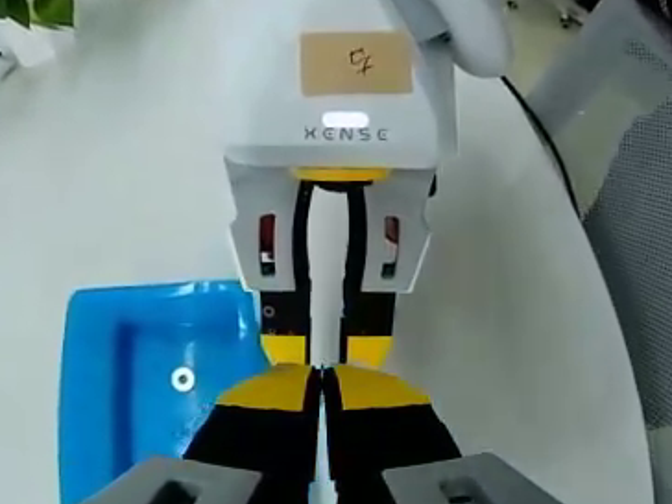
Find the real distance, not the image one, between point (x=349, y=67) and point (x=477, y=43).
a) 7 millimeters
b) 20 millimeters
c) 12 millimeters
d) 33 millimeters
Answer: d
What's the depth to point (x=303, y=80)?
a) 9 millimeters
b) 39 millimeters
c) 19 millimeters
d) 79 millimeters
Answer: d
distance from camera to point (x=477, y=43)?
a) 19 millimeters
b) 80 millimeters
c) 30 millimeters
d) 49 millimeters
Answer: b
how much further is point (x=159, y=98) than point (x=257, y=216) from the cam
a) 205 millimeters
b) 428 millimeters
c) 296 millimeters
d) 619 millimeters
Answer: a
Point (x=349, y=67) — depth?
a) 78 millimeters
b) 53 millimeters
Answer: a
Point (x=159, y=48) or point (x=534, y=194): which one is farther away from the camera?
a) point (x=159, y=48)
b) point (x=534, y=194)
Answer: a
